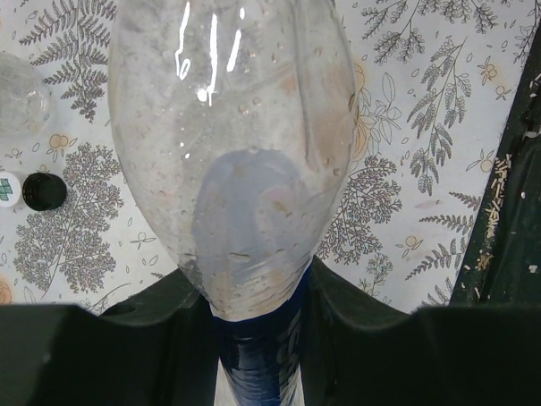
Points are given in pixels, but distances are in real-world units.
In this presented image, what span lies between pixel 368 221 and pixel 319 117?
0.657ft

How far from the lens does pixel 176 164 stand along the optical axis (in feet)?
0.211

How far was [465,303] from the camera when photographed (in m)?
0.264

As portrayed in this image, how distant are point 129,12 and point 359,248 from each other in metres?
0.225

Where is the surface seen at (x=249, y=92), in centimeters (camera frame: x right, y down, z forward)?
(-0.4, -1.9, 6.2)

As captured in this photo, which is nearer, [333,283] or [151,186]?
[151,186]

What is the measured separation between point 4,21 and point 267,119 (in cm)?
32.9

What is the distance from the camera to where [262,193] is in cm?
6.6

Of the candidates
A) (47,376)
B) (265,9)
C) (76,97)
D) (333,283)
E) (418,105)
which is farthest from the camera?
(76,97)

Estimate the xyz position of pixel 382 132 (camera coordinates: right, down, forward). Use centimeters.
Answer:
(8.0, -5.0, 25.1)

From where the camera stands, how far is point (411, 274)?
0.832ft

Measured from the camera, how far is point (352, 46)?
250 millimetres

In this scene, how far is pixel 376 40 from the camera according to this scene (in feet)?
0.814

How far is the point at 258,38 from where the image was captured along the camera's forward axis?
0.061m

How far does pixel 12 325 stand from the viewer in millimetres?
32

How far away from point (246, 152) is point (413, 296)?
9.14 inches

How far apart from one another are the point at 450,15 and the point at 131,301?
272 mm

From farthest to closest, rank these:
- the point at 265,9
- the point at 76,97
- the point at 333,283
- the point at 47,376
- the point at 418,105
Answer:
the point at 76,97 > the point at 418,105 > the point at 333,283 > the point at 265,9 > the point at 47,376

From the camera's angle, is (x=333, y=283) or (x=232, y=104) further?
(x=333, y=283)

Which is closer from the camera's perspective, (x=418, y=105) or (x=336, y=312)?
(x=336, y=312)

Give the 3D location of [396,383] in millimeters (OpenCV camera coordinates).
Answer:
(14, 20, 40)

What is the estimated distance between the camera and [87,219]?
27.7 cm

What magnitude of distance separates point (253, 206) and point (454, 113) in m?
0.231
